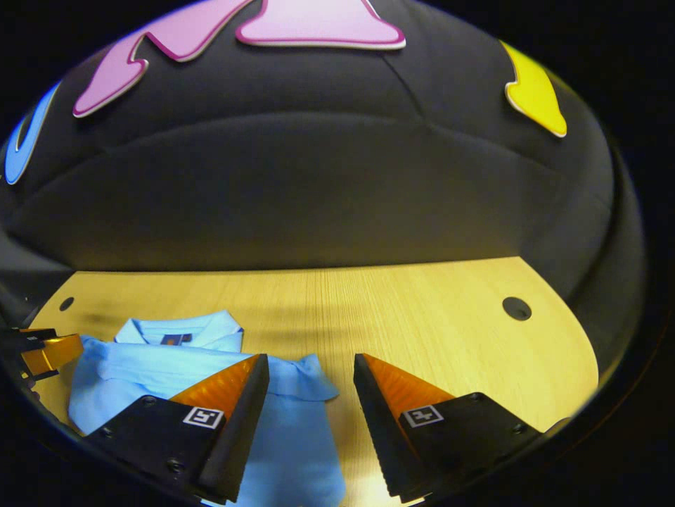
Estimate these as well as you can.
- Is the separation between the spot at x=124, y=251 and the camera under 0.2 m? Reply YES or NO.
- NO
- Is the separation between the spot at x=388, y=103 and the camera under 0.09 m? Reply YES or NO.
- NO
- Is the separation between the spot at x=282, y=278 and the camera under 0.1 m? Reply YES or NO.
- NO
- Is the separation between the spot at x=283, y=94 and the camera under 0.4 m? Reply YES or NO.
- YES
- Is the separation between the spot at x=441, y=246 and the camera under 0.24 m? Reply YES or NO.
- NO
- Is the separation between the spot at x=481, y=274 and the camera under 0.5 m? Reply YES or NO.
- YES
